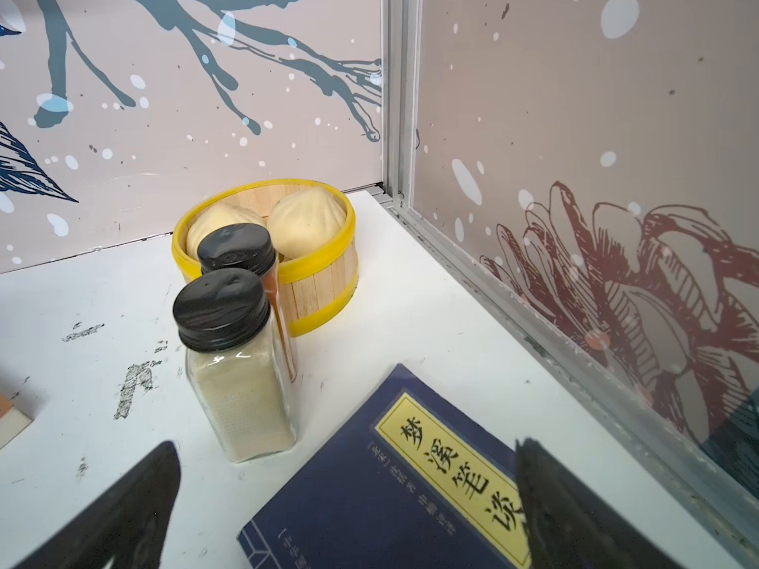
I'm trying to aim at the navy book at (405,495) — tell me the sideways and up/down shift. A rough figure will do. -> 0.03 metres to the right; 0.09 metres down.
How far ahead along the tool axis is the navy book from the TCP? A rough figure will do. -> Roughly 0.05 metres.
is the bamboo steamer on the gripper's right side -> No.
what's the forward distance to the bamboo steamer from the fingertips along the approach axis
A rough figure will do. -> Roughly 0.17 metres.
